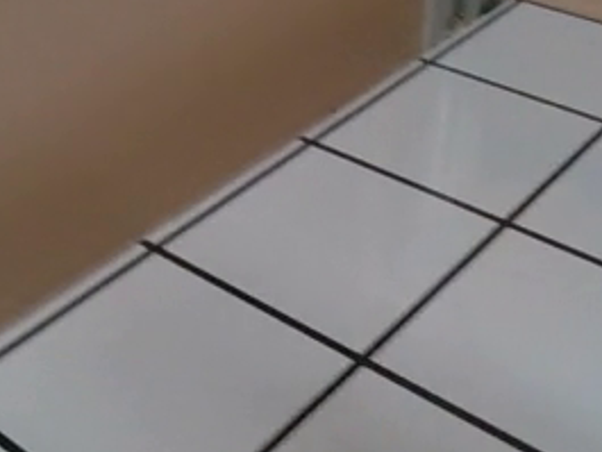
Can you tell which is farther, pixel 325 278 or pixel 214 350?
pixel 325 278

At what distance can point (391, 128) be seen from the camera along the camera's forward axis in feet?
1.42

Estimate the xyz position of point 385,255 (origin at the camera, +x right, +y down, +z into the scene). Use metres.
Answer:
(0.033, 0.012, 0.355)

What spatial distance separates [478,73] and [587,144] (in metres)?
0.08

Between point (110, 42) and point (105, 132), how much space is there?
3.6cm

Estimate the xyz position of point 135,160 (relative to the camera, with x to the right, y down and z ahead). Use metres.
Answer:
(-0.072, -0.028, 0.397)

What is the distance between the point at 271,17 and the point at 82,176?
128mm

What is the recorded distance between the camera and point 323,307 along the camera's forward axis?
0.33 metres

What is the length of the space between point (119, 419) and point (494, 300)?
0.469ft

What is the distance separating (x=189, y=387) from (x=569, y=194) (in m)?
0.19

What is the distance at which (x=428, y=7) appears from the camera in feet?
1.82

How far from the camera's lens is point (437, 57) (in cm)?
48.9

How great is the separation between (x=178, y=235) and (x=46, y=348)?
0.08 m

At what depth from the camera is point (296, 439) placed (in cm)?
27.8

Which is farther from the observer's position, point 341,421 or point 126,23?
point 126,23

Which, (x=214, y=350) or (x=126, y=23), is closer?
(x=214, y=350)

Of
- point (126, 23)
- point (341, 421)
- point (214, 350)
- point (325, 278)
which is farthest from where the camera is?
point (126, 23)

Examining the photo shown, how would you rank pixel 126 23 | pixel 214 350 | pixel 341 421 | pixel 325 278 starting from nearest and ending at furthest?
1. pixel 341 421
2. pixel 214 350
3. pixel 325 278
4. pixel 126 23

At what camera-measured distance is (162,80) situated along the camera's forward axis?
1.301 feet

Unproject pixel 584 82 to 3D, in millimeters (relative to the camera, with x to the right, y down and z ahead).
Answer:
(143, -71, 469)

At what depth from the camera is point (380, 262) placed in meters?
0.35

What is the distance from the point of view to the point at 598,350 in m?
0.31

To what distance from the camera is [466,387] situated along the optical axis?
297 millimetres
